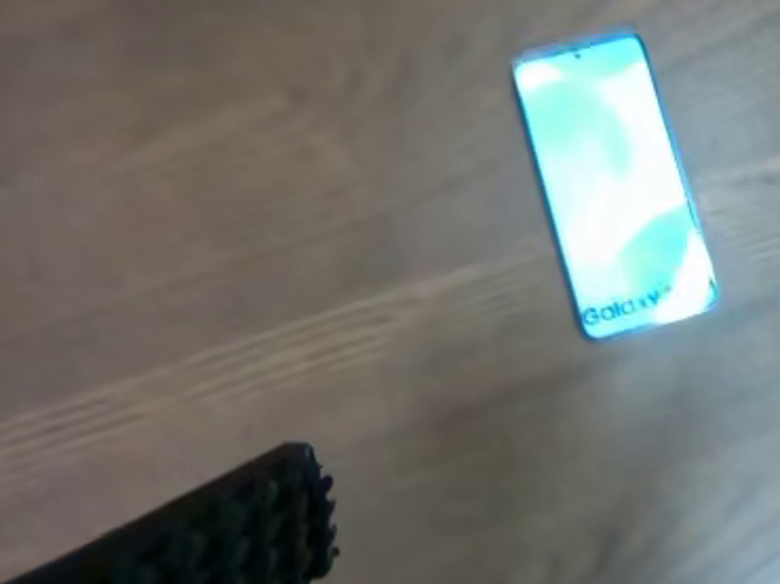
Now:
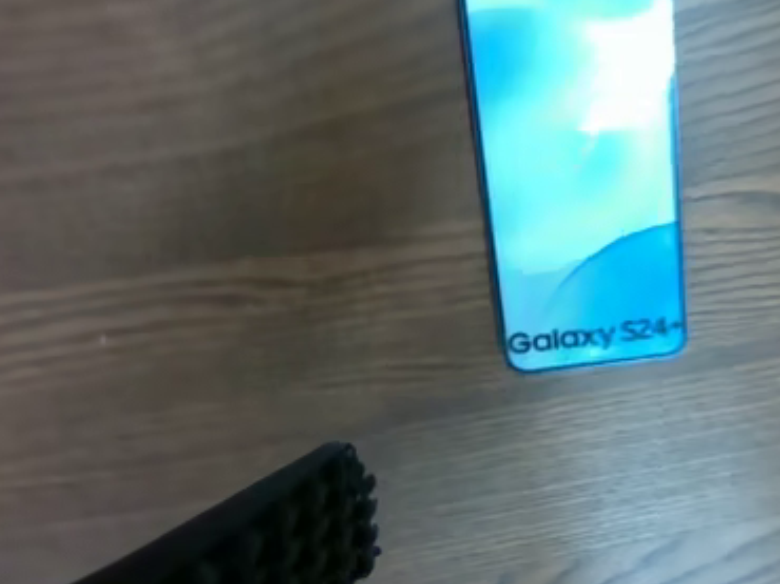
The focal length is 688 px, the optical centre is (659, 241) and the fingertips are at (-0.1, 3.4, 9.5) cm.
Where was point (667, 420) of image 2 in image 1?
[720, 371]
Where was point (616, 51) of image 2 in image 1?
[618, 96]
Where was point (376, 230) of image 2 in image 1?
[478, 252]
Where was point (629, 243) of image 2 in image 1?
[656, 224]
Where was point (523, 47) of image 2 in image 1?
[559, 106]
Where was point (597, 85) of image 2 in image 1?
[612, 120]
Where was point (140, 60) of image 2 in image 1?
[323, 166]
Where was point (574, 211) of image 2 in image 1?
[612, 210]
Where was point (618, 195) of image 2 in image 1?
[642, 192]
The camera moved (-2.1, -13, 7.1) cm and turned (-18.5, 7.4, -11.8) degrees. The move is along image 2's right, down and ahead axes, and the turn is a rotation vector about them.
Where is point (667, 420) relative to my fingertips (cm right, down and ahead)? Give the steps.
Match in image 1: (720, 371)
Lens distortion: small
With the camera's turn undone = (720, 371) rotated by (18.5, -7.4, 11.8) degrees = (626, 148)
Disparity in y = 148 - 420 = -272 px
Pixels from centre = 148 - 241 = -93 px
Depth = (focal length * move down - pixels from centre * move ahead) / disparity = (688 * (-13) - (-93) * 7.1) / (-272) = (-8944 - (-660.3)) / (-272) = -8283.7 / (-272) = 30.5 cm
Right of the camera = (x - centre x) * depth / focal length = (667 - 659) * 30.5 / 688 = 0.4 cm
Down from the camera = (y - centre y) * depth / focal length = (420 - 241) * 30.5 / 688 = 7.9 cm
Offset = (right, down, depth) - fingertips = (0.4, 7.9, 30.5) - (-0.1, 3.4, 9.5) = (0.5, 4.5, 21.0) cm
Between the fingers? no
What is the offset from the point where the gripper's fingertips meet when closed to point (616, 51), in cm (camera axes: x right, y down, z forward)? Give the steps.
Match in image 1: (618, 96)
Lens distortion: small
With the camera's turn undone = (618, 96) rotated by (18.5, -7.4, 11.8) degrees = (576, -182)
Disparity in y = -182 - 51 = -233 px
Pixels from centre = -182 - 241 = -423 px
Depth = (focal length * move down - pixels from centre * move ahead) / disparity = (688 * (-13) - (-423) * 7.1) / (-233) = (-8944 - (-3003.3)) / (-233) = -5940.7 / (-233) = 25.5 cm
Right of the camera = (x - centre x) * depth / focal length = (616 - 659) * 25.5 / 688 = -1.6 cm
Down from the camera = (y - centre y) * depth / focal length = (51 - 241) * 25.5 / 688 = -7.0 cm
Offset = (right, down, depth) - fingertips = (-1.6, -7.0, 25.5) - (-0.1, 3.4, 9.5) = (-1.5, -10.4, 16.0) cm
Between the fingers? no
